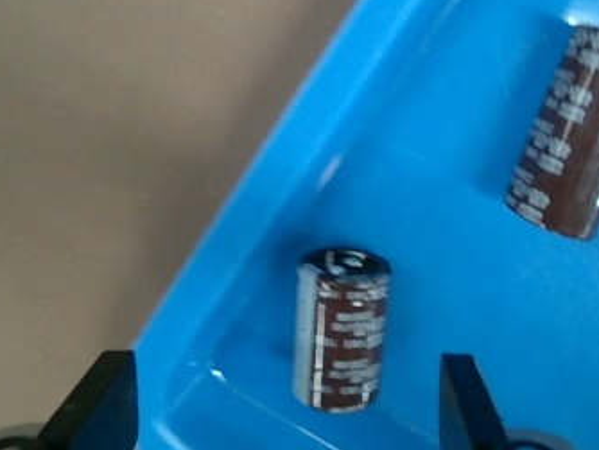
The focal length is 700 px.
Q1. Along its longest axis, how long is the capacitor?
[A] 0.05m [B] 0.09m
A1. [A] 0.05m

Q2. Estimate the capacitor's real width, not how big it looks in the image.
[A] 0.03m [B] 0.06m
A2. [A] 0.03m

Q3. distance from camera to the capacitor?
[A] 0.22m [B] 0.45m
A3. [A] 0.22m

